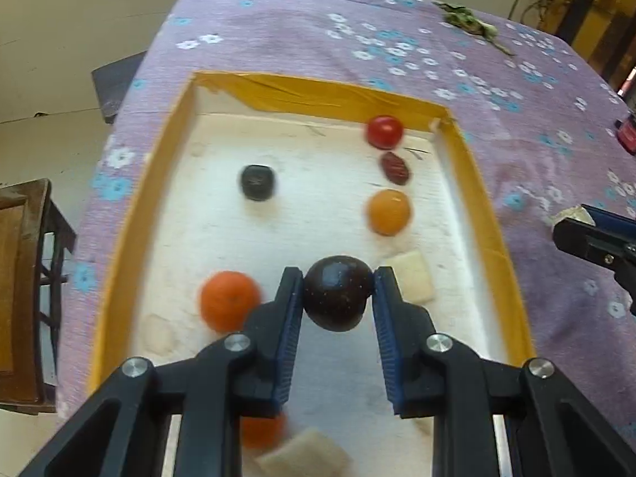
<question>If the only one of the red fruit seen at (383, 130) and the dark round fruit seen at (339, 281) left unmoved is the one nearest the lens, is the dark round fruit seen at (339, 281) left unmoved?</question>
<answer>Yes.</answer>
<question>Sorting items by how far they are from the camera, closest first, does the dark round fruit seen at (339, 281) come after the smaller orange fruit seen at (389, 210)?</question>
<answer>No.</answer>
